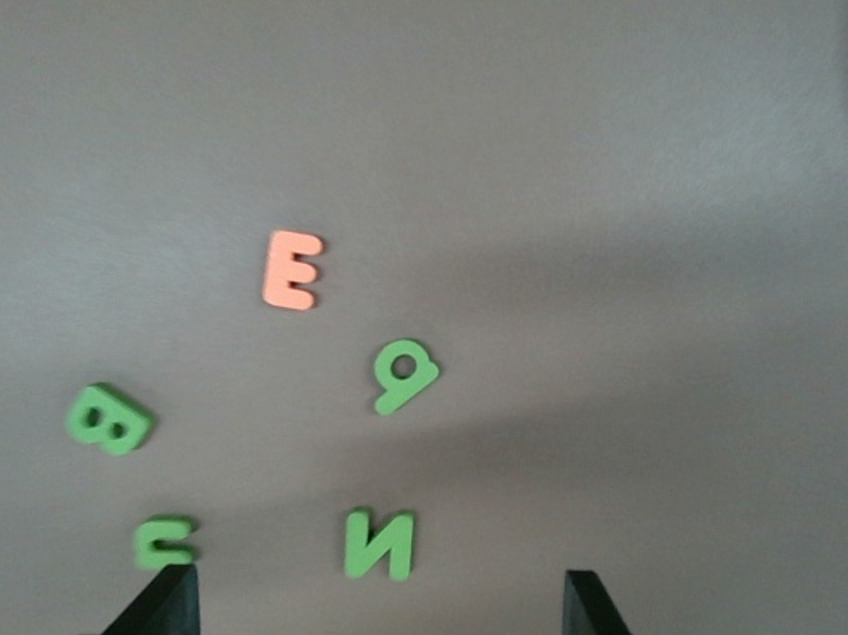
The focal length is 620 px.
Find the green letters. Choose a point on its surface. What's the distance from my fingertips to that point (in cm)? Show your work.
Where the fingertips would meet: at (382, 599), depth ≈ 16.4 cm
Green letters: at (378, 546), depth ≈ 28.3 cm
Forward = object depth − fingertip depth = 28.3 − 16.4 = 11.9 cm
Right of the fingertips ≈ -0.9 cm
Down from the fingertips ≈ 2.0 cm
Total distance = √(forward² + right² + down²) = √(11.9² + (-0.9)² + 2.0²) = 12.1 cm
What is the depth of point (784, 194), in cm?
26.8
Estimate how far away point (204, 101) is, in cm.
25.5
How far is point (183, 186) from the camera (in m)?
0.260
